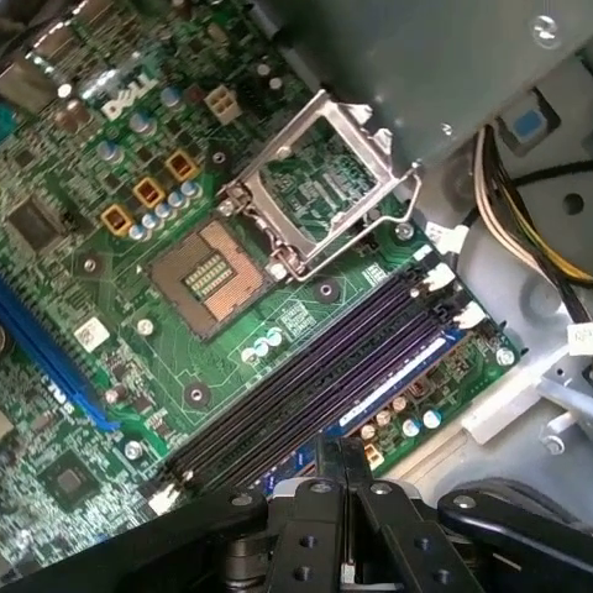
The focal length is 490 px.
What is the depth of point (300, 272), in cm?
21.4
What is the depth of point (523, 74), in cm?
10.0
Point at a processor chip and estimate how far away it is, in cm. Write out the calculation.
Pixel: (208, 274)
Opposite edges: (179, 242), (237, 313)
Apparent size = √((237 − 179)² + (313 − 242)²) = 92 px
Actual size ≈ 4.0 cm
Distance = focal length × actual size ÷ apparent size = 490 × 4.0 ÷ 92 = 21.3 cm
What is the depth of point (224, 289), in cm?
21.4
